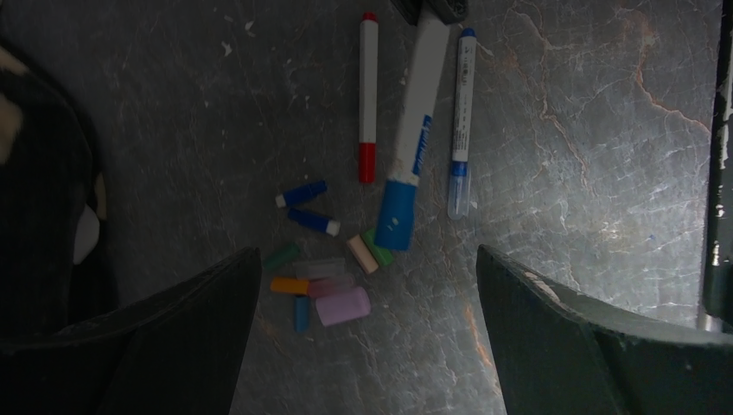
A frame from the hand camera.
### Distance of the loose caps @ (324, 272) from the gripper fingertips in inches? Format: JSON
{"answer_in": 6.0}

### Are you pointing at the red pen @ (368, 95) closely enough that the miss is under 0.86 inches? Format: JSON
{"answer": false}

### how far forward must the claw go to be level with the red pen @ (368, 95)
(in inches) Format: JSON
{"answer_in": 6.2}

